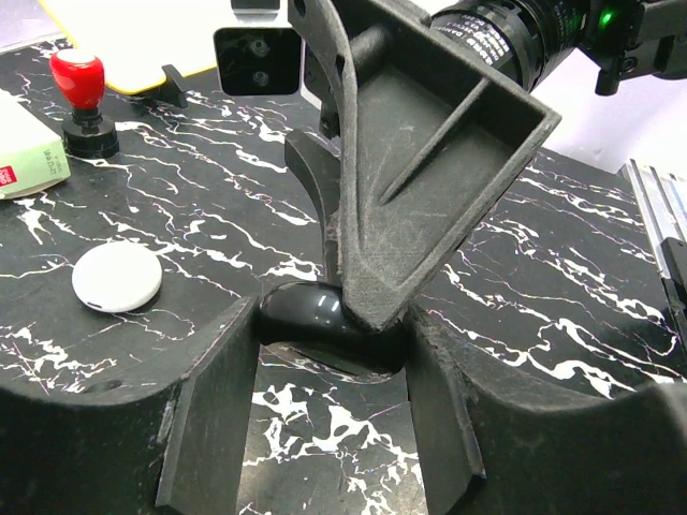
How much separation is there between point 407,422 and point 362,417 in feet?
0.090

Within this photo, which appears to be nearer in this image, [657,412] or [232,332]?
[657,412]

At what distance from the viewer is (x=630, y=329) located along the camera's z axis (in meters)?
0.348

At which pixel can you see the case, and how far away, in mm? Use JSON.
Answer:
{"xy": [306, 311], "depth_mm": 114}

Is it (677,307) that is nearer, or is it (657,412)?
(657,412)

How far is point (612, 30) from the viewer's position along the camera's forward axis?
0.612 ft

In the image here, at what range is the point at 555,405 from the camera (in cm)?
6.0

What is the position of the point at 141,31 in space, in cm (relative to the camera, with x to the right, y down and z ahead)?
(-19.3, -22.7, 41.3)

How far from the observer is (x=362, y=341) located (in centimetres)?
11.3

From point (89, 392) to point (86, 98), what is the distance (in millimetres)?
323

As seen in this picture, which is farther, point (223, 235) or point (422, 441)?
point (223, 235)

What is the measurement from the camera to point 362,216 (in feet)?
0.375

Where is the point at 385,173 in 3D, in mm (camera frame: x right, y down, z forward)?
(14, -25, 121)

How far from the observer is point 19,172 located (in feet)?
0.936

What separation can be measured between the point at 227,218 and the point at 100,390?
270 millimetres

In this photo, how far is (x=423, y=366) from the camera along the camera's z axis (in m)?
0.111

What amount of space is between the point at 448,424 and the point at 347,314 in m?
0.037

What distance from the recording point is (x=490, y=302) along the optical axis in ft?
1.094
